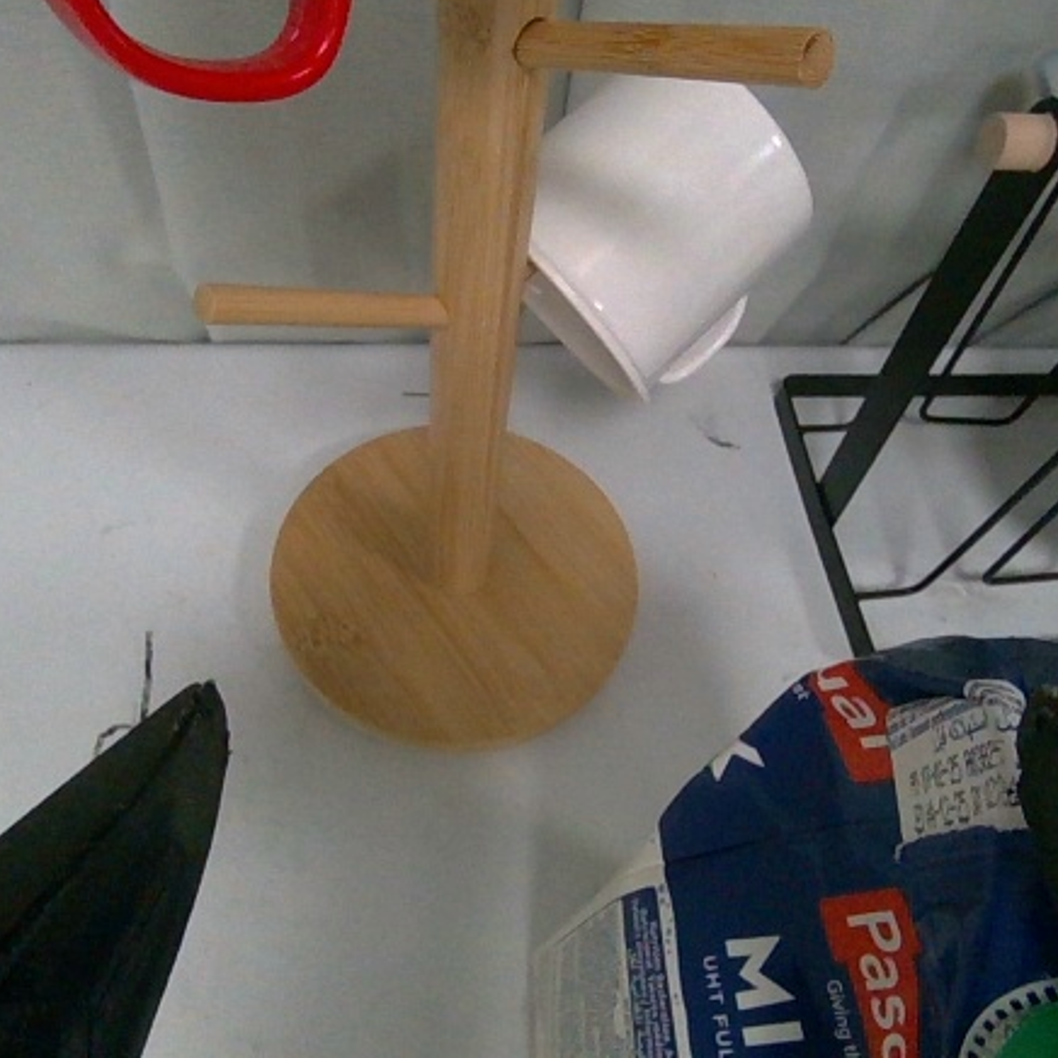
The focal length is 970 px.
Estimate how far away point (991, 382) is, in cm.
40.8
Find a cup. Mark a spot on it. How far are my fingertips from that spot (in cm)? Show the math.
Where the fingertips would meet: at (601, 694), depth: about 10.2 cm
Cup: at (675, 190), depth: about 22.5 cm
Ahead = object depth - fingertip depth = 22.5 - 10.2 = 12.3 cm
Right of the fingertips: about 2.8 cm
Down from the fingertips: about -9.1 cm
Straight-line distance = sqrt(ahead^2 + right^2 + down^2) = sqrt(12.3^2 + 2.8^2 + (-9.1)^2) = 15.6 cm
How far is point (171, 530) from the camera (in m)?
0.345
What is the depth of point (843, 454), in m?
0.346
